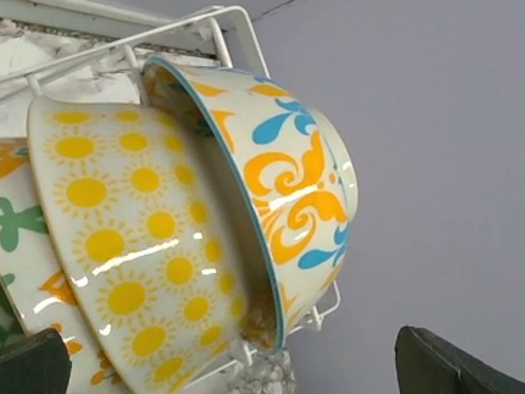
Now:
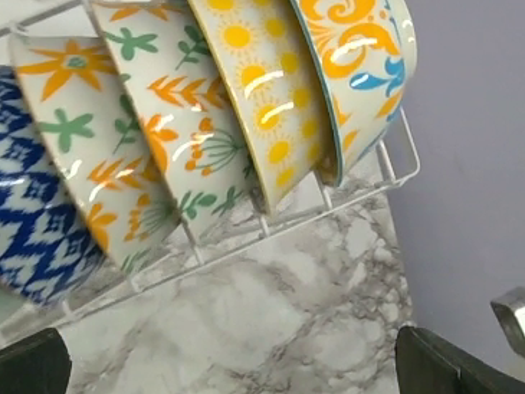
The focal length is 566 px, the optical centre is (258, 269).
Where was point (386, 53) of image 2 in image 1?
[335, 223]
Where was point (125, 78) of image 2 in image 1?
[7, 280]
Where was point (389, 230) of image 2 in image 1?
hidden
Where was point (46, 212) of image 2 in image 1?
out of view
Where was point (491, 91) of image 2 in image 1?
[371, 167]
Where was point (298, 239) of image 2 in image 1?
hidden
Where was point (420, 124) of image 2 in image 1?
hidden
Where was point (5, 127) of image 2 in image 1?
out of view
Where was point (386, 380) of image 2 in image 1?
out of view
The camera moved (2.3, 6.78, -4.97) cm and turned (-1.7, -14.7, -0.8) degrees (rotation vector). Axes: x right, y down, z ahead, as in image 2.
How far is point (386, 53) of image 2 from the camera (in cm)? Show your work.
Match in image 1: (335, 223)
Lens distortion: small
Without the rotation = (335, 223) rotated by (1.7, 14.7, 0.8) degrees = (493, 204)
Parallax in y = 204 - 53 = 151 px
Pixels from centre = 204 - 269 = -65 px
Depth = (focal length × move down - pixels from centre × move ahead) / parallax = (566 × 6.78 - (-65) × (-4.97)) / 151 = (3837.48 - 323.05) / 151 = 3514.43 / 151 = 23.3 cm
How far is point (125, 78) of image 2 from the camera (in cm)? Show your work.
Match in image 1: (7, 280)
Lens distortion: small
Without the rotation = (7, 280) rotated by (1.7, 14.7, 0.8) degrees = (166, 261)
Parallax in y = 261 - 78 = 183 px
Pixels from centre = 261 - 269 = -8 px
Depth = (focal length × move down - pixels from centre × move ahead) / parallax = (566 × 6.78 - (-8) × (-4.97)) / 183 = (3837.48 - 39.76) / 183 = 3797.72 / 183 = 20.8 cm
